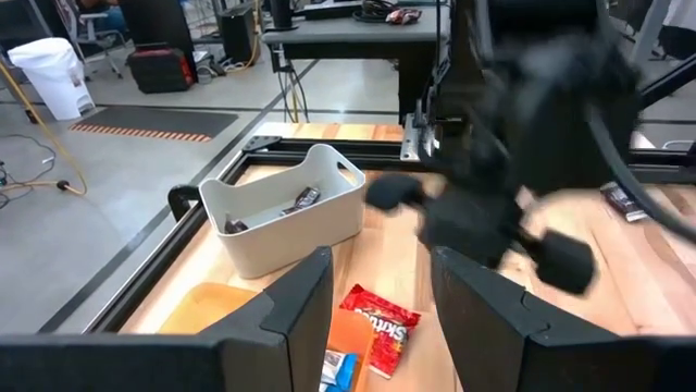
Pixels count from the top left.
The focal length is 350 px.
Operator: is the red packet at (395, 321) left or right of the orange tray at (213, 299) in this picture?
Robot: right
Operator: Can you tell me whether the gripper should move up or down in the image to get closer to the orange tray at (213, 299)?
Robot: down
